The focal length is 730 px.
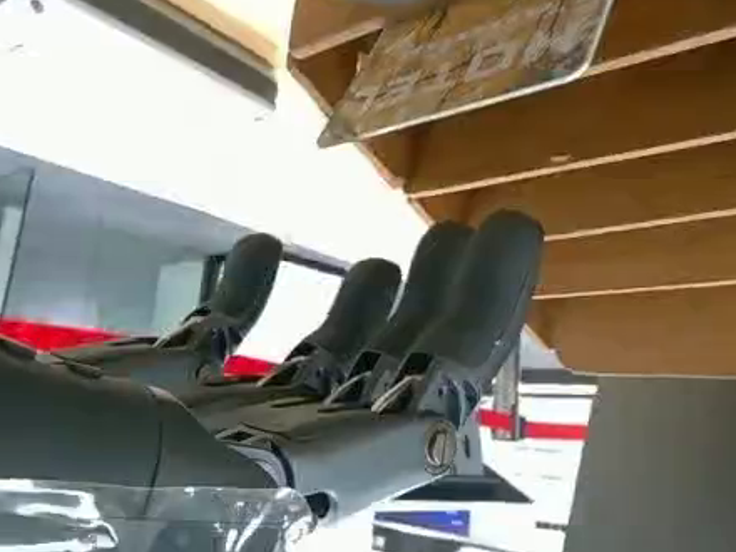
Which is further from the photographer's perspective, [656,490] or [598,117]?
[656,490]

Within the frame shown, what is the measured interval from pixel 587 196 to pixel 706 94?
0.144ft

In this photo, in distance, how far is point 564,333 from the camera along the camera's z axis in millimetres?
237

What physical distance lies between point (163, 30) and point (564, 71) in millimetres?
235

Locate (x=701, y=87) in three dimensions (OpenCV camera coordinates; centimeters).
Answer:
(7.1, -4.0, 14.9)

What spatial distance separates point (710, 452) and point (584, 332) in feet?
0.25

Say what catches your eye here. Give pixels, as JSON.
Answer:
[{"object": "card", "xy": [480, 40]}]

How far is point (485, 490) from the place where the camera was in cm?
157.2

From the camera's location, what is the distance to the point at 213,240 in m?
3.80

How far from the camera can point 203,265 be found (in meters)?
4.22

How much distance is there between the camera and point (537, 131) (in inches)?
6.80

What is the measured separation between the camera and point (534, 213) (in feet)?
0.64

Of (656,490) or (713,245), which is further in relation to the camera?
(656,490)

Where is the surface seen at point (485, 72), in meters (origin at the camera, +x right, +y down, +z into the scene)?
(0.019, -0.032, 0.113)

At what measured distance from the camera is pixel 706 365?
8.08 inches

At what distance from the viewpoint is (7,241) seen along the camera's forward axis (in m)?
3.10

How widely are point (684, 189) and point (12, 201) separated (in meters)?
3.35
